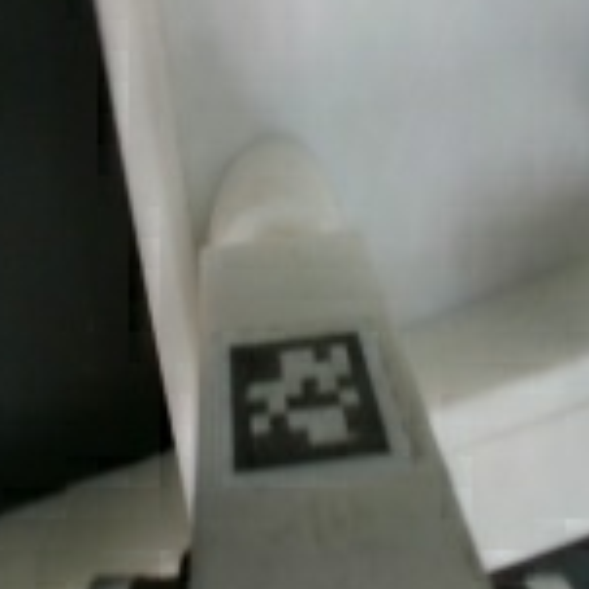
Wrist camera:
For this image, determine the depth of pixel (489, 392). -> 138 mm
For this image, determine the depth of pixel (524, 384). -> 138 mm
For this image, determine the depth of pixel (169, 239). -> 125 mm
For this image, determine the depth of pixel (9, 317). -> 154 mm
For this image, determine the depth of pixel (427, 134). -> 149 mm
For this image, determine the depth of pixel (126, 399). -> 161 mm
